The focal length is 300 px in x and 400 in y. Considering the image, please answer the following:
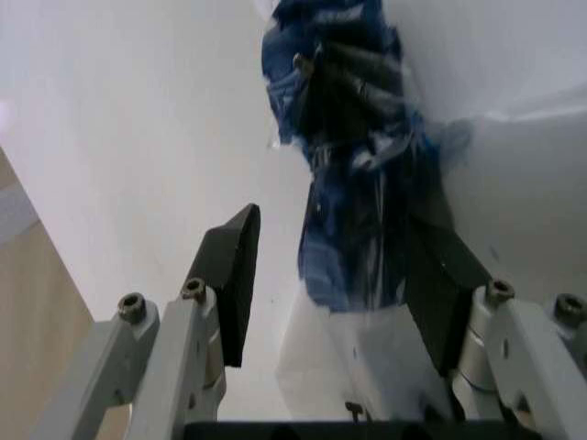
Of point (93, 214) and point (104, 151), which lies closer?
point (104, 151)

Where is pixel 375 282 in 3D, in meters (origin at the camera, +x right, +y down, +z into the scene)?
(0.036, 0.019, 0.127)

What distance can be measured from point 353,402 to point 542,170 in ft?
0.414

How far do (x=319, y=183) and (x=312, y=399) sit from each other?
0.138 meters

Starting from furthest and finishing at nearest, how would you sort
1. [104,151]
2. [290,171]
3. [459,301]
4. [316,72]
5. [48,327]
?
[48,327]
[104,151]
[290,171]
[316,72]
[459,301]

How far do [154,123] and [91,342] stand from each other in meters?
0.215

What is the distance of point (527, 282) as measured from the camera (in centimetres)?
11.2

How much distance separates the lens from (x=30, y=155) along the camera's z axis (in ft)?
1.814

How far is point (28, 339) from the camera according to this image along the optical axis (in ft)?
5.023

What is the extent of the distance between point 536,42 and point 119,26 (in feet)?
0.901

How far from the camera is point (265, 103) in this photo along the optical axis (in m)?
0.174

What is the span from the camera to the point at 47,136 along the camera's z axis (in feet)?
1.479

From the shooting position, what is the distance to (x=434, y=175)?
11.4 centimetres

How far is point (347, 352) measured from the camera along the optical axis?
16.1 cm

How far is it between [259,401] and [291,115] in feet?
0.806

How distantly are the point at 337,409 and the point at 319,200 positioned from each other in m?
0.117

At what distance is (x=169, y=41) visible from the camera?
21.0 cm

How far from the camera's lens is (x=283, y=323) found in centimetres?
22.8

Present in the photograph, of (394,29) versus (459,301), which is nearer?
(459,301)

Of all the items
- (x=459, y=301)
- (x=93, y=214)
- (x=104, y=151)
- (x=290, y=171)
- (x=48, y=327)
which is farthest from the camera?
(x=48, y=327)

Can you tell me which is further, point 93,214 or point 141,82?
point 93,214

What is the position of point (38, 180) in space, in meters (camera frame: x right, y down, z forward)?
(-0.491, -0.062, 0.575)

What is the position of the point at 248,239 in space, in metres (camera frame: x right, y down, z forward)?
(-0.017, 0.005, 0.116)
